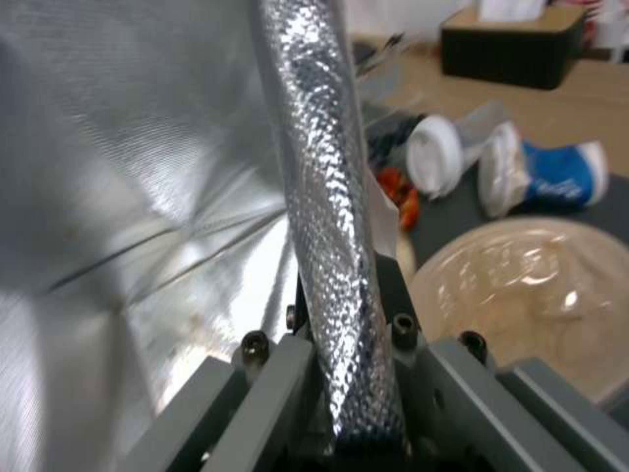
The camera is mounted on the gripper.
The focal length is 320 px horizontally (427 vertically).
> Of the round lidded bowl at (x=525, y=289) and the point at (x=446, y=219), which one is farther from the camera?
The point at (x=446, y=219)
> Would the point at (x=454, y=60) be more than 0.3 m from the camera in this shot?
Yes
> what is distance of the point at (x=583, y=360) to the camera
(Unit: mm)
257 mm
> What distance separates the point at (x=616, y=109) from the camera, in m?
0.49 m
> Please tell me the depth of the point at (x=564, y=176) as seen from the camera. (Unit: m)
0.37 m
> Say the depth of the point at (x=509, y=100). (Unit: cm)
58 cm
